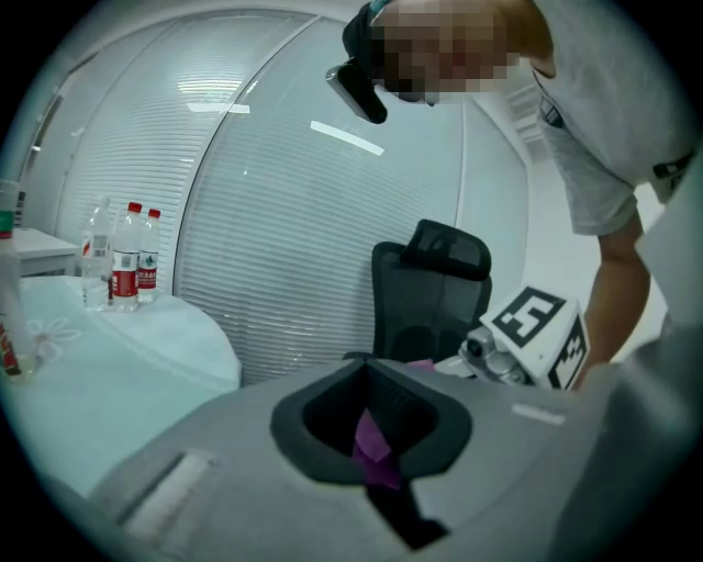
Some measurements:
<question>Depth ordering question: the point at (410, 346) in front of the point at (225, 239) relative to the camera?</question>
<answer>No</answer>
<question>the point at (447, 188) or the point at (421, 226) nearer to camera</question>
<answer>point at (421, 226)</answer>
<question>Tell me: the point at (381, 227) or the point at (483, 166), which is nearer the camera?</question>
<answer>point at (381, 227)</answer>
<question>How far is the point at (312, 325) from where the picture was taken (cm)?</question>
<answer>58.6</answer>
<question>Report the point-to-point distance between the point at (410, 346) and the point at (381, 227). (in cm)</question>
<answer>45.9</answer>
